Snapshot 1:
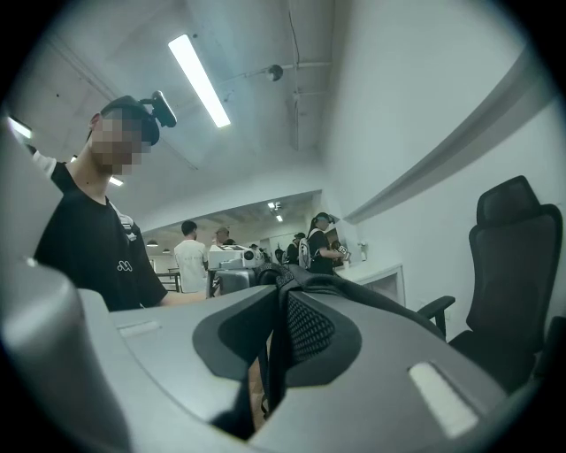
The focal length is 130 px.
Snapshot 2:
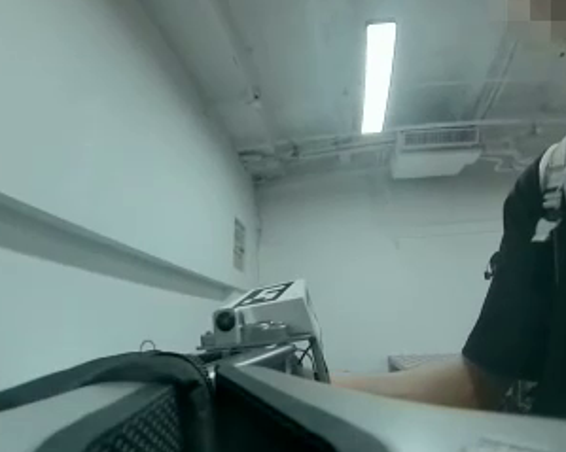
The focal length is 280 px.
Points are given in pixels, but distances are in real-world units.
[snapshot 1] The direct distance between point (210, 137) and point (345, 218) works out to 2.86 metres.
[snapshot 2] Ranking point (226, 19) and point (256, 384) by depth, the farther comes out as point (226, 19).
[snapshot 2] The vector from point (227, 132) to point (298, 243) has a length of 1.53 metres.
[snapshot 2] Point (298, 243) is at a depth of 3.54 metres.
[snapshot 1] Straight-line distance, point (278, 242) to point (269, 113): 3.27 metres.
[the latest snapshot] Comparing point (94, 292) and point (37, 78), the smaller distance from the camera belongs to point (37, 78).
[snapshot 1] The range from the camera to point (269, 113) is 1.82 metres.
